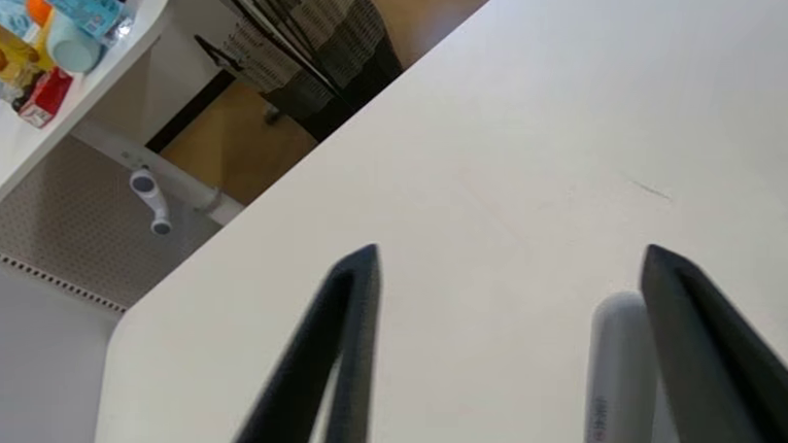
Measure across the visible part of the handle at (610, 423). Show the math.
True span ≈ 2.2 cm
Endpoints: (586, 422), (653, 427)
Apparent span = sqrt((653 - 586)^2 + (427 - 422)^2) = 67 px
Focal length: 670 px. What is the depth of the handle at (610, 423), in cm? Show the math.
Depth = focal length * true span / apparent span = 670 * 2.2 / 67 = 22.0 cm
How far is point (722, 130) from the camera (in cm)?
28.5
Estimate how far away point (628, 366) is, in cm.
22.2
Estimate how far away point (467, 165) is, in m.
0.38
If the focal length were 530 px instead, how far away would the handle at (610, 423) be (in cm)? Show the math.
Depth = focal length * true span / apparent span = 530 * 2.2 / 67 = 17.4 cm
